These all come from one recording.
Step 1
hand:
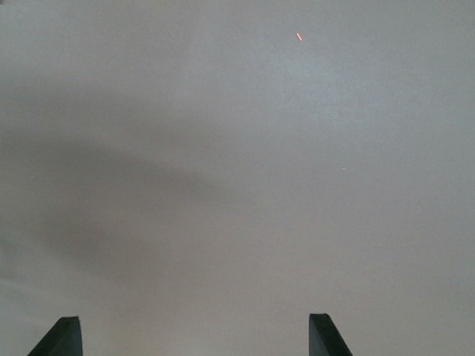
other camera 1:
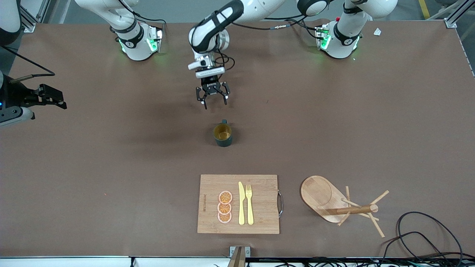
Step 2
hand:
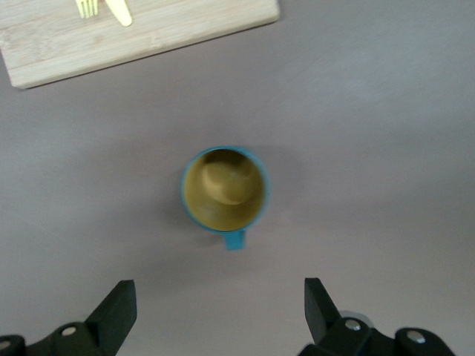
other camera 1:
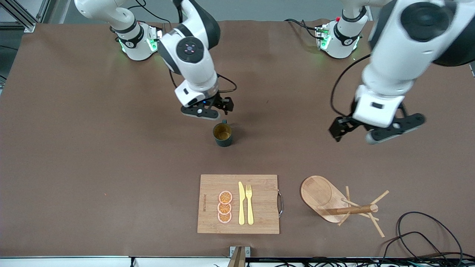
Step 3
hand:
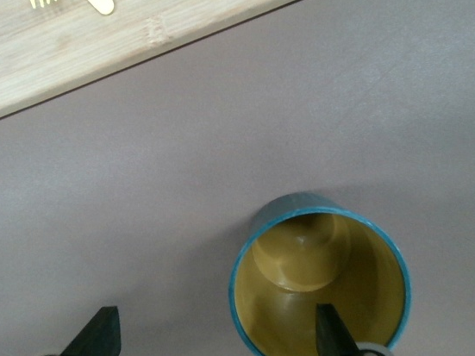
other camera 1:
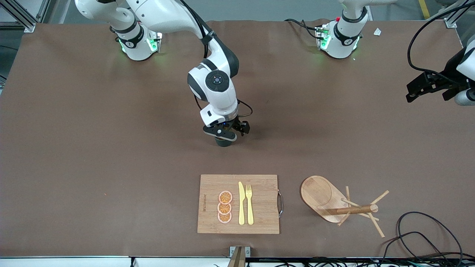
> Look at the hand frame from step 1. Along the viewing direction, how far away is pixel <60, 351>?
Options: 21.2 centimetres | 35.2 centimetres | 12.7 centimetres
12.7 centimetres
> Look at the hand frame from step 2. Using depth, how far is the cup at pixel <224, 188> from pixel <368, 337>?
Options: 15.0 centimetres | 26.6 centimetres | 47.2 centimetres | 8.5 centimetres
26.6 centimetres
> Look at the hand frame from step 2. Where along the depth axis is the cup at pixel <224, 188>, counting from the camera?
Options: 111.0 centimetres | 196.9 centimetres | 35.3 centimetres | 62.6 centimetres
35.3 centimetres
